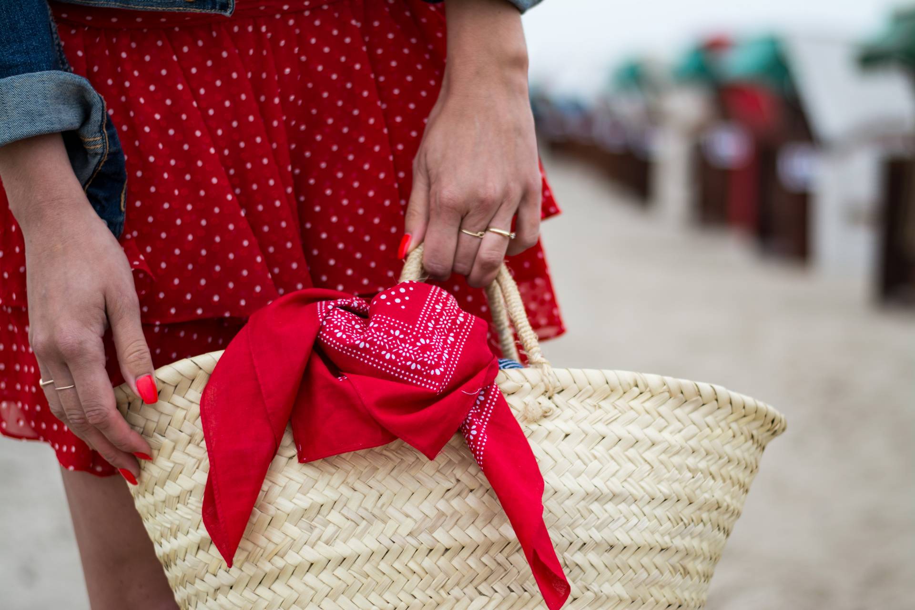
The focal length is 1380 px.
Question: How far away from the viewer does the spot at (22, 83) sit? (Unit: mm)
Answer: 746 mm

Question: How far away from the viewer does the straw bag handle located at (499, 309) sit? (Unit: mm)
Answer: 873 mm

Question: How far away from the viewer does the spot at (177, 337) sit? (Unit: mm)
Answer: 834 mm

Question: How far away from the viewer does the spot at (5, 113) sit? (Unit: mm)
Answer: 738 mm

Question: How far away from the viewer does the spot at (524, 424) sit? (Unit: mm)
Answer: 776 mm

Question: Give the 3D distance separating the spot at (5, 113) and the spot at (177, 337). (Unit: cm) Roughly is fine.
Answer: 17 cm

